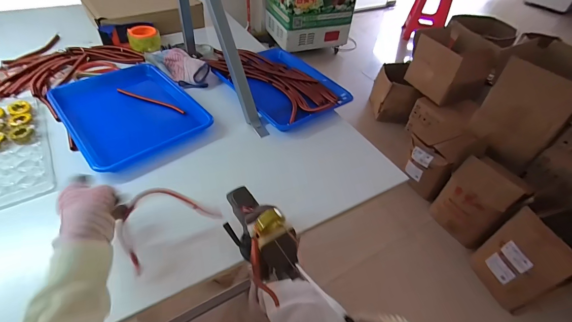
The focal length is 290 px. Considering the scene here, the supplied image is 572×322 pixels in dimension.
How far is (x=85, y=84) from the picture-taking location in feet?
2.29

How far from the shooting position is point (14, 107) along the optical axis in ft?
2.03

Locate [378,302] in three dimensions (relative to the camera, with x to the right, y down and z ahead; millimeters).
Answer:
(382, 586, 1201)

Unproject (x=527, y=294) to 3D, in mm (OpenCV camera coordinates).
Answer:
(836, 461, 1008)

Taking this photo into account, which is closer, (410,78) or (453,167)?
(453,167)

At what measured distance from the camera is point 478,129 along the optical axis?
4.720 ft

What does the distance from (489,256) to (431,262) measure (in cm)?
21.7

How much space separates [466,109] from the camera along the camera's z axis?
163.4 centimetres

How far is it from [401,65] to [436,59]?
25.4 centimetres

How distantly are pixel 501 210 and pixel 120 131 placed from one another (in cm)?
126.5

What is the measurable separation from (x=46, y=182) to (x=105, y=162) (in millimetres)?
98

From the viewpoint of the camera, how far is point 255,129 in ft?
2.15

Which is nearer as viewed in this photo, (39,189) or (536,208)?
(39,189)

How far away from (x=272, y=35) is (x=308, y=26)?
45.1 centimetres

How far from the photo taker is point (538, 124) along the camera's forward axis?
1.13 meters

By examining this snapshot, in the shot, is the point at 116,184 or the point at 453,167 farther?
the point at 453,167

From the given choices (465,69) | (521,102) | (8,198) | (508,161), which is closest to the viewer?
(8,198)

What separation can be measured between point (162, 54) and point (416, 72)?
142.7 centimetres

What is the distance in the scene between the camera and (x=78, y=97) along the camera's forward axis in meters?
0.66

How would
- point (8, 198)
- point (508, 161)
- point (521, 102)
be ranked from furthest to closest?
point (508, 161) > point (521, 102) > point (8, 198)

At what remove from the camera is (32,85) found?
0.69m

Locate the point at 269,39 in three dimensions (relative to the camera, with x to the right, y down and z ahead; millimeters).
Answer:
(-150, -1107, 2649)

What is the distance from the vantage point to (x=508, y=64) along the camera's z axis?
3.921ft
